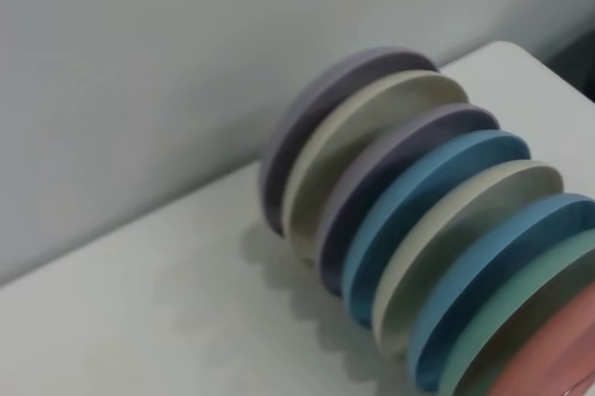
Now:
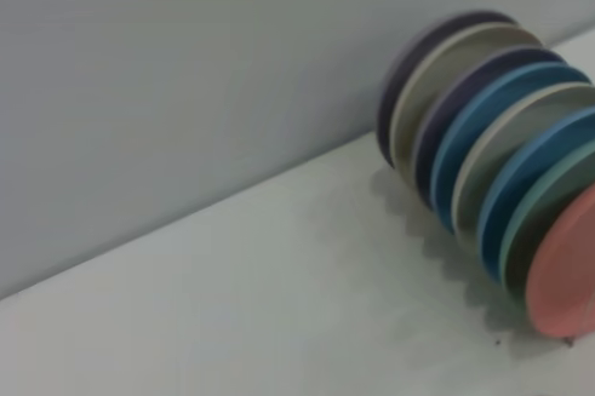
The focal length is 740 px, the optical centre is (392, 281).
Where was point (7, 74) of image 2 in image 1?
out of view
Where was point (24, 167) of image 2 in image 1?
out of view
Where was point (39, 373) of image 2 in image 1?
out of view
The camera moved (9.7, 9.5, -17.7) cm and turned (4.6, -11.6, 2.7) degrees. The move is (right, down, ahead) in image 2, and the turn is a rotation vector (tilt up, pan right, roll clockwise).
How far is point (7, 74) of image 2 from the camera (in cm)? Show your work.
Match in image 1: out of view, so can't triangulate
Depth: about 53.4 cm
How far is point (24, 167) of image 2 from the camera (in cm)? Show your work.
Match in image 1: out of view, so can't triangulate
Depth: about 59.9 cm
